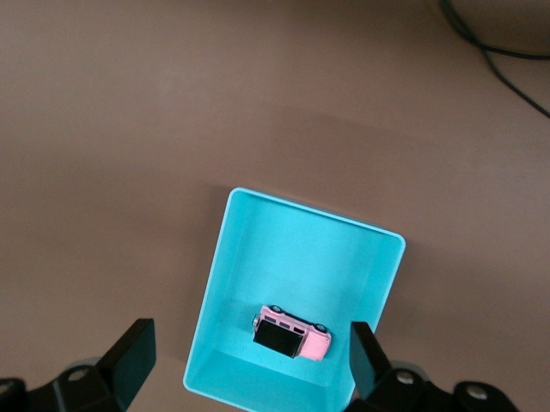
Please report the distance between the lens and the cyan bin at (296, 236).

About 53.4cm from the camera.

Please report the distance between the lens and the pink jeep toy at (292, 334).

About 50.6cm from the camera.

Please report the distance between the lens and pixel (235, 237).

About 52.0cm from the camera.

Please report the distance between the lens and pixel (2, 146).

About 59.1cm from the camera.

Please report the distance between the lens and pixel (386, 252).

About 48.0cm from the camera.

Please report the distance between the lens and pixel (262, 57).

About 51.2cm from the camera.

